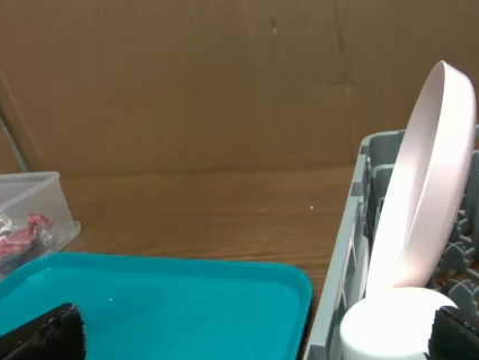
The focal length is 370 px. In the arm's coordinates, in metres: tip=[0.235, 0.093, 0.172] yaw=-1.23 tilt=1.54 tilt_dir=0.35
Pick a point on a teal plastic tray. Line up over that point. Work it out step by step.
Teal plastic tray: at (195, 322)
Spot straight below the gripper: below the picture
Error right in the picture: about -0.100 m
Error up in the picture: about 0.196 m
Picture right, in the arm's axes = (cos(yaw), sin(yaw)) = (cos(-1.23), sin(-1.23)) = (0.334, -0.942)
Picture up, in the arm's axes = (-sin(yaw), cos(yaw)) = (0.942, 0.334)
Move = error right * picture right + error up * picture up = -0.100 * (0.334, -0.942) + 0.196 * (0.942, 0.334) = (0.151, 0.160) m
New position = tip + move = (0.235, 0.093) + (0.151, 0.160) = (0.386, 0.253) m
Length of the move = sqrt(0.151^2 + 0.160^2) = 0.220 m
Lined up before the move (within 0.02 m)? 0.220 >= 0.02, so no
